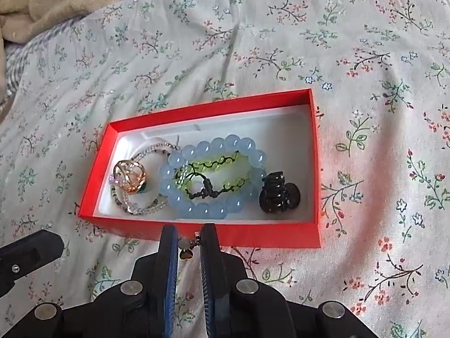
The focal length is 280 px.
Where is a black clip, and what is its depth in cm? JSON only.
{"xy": [279, 198], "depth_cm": 15.0}
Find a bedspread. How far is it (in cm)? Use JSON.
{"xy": [427, 127], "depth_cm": 16.8}
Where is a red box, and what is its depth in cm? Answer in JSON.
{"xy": [313, 145], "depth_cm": 15.5}
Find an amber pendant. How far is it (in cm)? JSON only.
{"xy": [129, 175], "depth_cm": 21.9}
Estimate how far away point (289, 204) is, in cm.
15.1
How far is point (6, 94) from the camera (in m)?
0.722
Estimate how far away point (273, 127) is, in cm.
18.5
